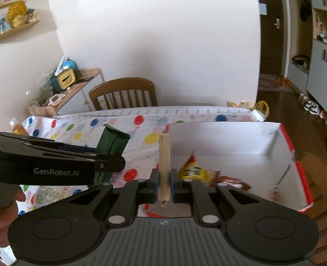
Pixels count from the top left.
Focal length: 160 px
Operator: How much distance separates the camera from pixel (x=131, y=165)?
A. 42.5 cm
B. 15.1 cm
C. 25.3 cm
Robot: A. 42.5 cm
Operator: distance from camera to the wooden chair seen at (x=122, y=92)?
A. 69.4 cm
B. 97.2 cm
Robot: B. 97.2 cm
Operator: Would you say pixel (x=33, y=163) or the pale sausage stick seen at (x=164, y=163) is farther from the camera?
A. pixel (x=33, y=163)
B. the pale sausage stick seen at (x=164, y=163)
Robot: B. the pale sausage stick seen at (x=164, y=163)
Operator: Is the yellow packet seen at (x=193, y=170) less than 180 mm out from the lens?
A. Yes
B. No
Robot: B. No
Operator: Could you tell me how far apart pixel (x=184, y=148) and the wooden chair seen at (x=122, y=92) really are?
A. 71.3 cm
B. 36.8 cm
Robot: A. 71.3 cm
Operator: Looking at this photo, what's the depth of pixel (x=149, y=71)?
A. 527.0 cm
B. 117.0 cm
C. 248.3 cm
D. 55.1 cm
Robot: B. 117.0 cm
